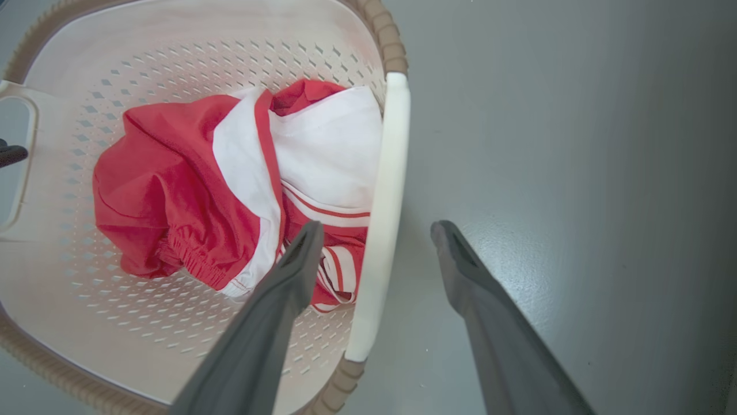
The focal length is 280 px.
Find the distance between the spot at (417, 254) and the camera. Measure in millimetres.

240 millimetres.

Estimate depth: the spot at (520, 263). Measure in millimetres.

221 millimetres.

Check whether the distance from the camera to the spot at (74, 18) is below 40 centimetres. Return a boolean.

True

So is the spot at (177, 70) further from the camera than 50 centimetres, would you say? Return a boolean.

False

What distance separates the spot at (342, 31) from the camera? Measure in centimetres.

15.3 centimetres.

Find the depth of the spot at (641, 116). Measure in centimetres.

21.0 centimetres.

